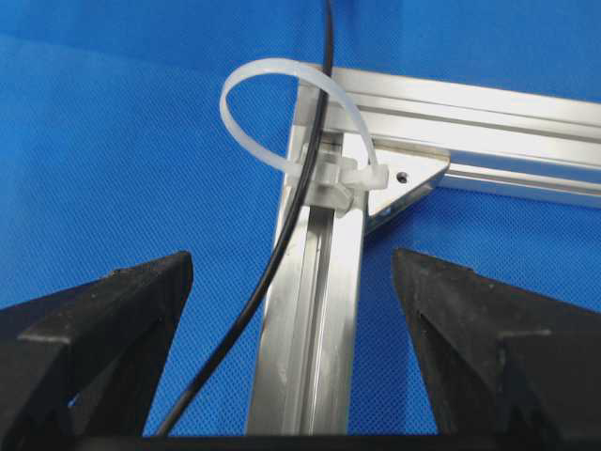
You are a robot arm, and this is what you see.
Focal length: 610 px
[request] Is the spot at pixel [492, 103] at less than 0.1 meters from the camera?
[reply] nope
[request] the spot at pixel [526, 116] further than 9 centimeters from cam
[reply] yep
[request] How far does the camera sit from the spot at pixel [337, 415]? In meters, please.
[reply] The estimated depth of the spot at pixel [337, 415] from the camera is 0.179 meters.
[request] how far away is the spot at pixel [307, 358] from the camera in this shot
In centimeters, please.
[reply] The camera is separated from the spot at pixel [307, 358] by 19.2 centimeters.
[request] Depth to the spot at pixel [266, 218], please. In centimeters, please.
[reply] Along the camera's viewing axis, the spot at pixel [266, 218] is 23.6 centimeters out.
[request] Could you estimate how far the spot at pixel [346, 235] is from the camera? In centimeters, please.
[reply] Looking through the camera, the spot at pixel [346, 235] is about 20.1 centimeters away.
